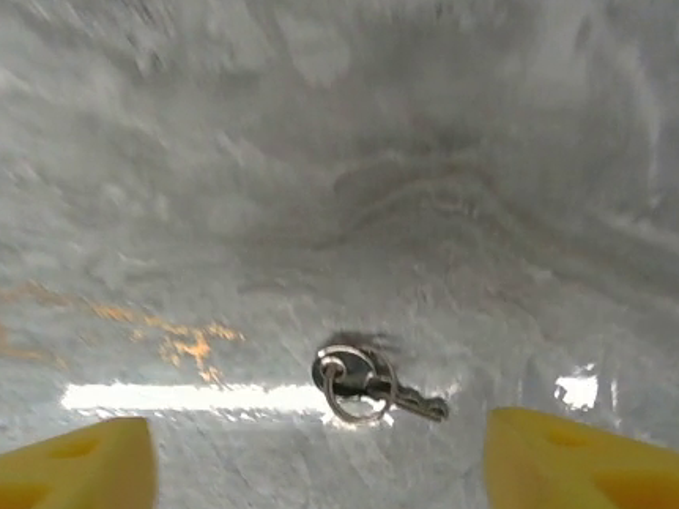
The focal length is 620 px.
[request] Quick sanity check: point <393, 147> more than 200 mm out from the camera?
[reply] no
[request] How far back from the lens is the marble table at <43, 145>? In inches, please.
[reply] approx. 5.2 in
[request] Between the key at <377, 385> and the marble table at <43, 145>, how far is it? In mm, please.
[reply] approx. 90 mm
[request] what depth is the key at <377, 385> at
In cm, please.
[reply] approx. 13.5 cm
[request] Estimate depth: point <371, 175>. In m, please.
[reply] approx. 0.124 m
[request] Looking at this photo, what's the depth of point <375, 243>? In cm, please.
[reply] approx. 12.8 cm
